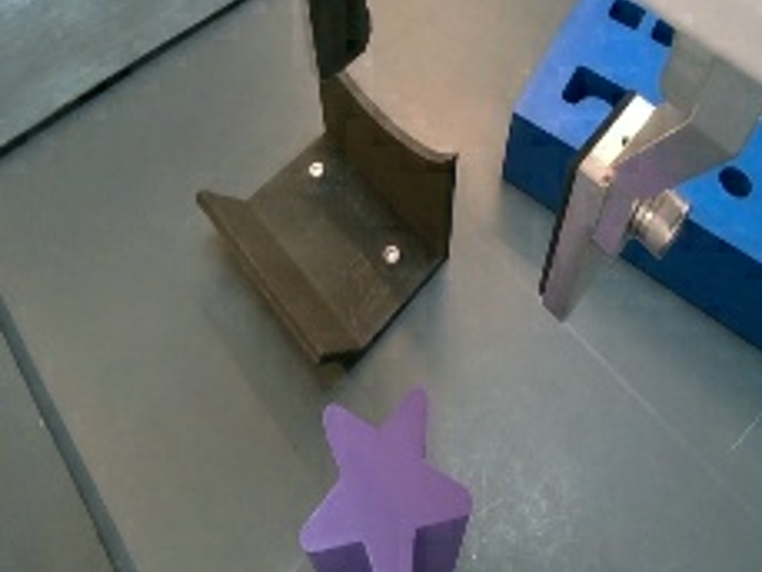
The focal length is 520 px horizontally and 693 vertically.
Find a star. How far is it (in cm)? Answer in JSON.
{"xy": [387, 543], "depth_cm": 12.6}
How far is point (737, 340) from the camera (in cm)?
32.1
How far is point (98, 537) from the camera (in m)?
0.26
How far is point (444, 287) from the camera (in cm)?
33.5
